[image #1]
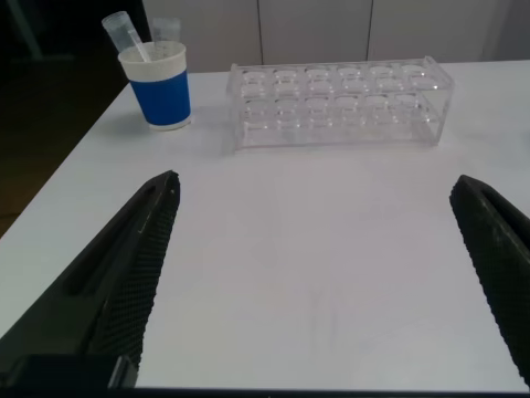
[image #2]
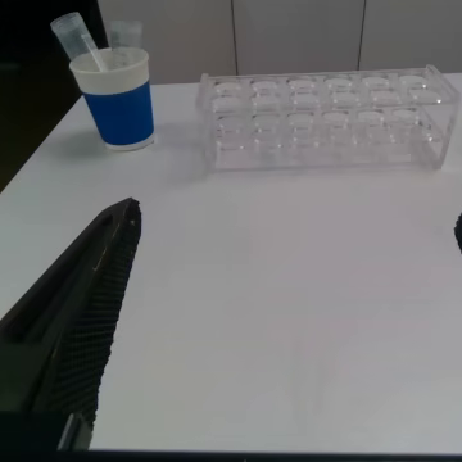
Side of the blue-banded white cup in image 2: left.
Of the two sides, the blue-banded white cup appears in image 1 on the left.
